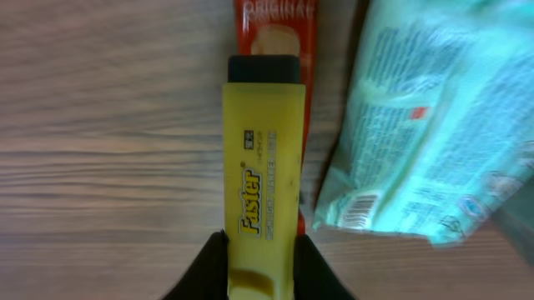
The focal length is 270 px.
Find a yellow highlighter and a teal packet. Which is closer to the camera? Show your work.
Yellow highlighter: pixel (264, 92), depth ≈ 7.3 cm
Teal packet: pixel (432, 161), depth ≈ 10.8 cm
Compare the depths: 7.3 < 10.8
Closer: yellow highlighter
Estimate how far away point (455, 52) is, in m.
0.08
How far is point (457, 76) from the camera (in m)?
0.09
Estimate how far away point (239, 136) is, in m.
0.08
